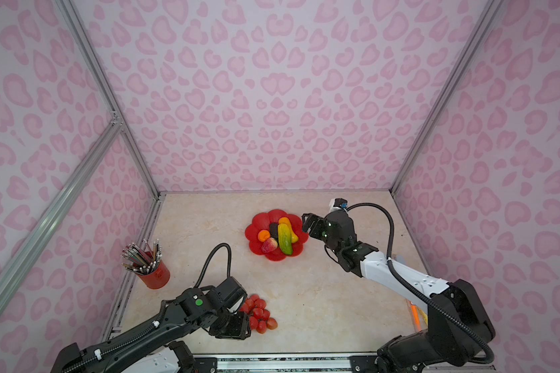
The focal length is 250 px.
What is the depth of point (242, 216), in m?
1.135
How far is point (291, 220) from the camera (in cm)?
108.8
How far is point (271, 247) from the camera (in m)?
0.989
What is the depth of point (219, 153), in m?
1.101
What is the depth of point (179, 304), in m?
0.534
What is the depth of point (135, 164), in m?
1.092
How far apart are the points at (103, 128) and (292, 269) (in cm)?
85.8
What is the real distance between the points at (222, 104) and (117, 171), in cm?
48.2
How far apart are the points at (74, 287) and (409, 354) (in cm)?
92.9
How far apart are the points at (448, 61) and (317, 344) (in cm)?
102.6
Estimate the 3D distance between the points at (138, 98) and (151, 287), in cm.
69.8
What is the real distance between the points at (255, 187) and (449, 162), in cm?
79.6
